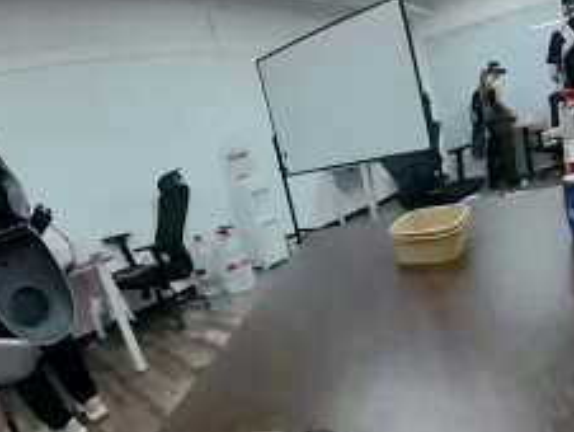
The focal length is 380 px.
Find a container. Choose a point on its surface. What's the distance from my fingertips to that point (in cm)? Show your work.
Where the fingertips would meet: pixel (288, 411), depth ≈ 10.7 cm
Container: pixel (433, 237), depth ≈ 58.6 cm
Ahead = object depth − fingertip depth = 58.6 − 10.7 = 47.9 cm
Right of the fingertips ≈ 19.6 cm
Down from the fingertips ≈ -4.2 cm
Total distance = √(ahead² + right² + down²) = √(47.9² + 19.6² + (-4.2)²) = 51.9 cm
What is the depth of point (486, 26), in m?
5.051
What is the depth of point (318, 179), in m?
4.747
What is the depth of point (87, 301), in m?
2.740
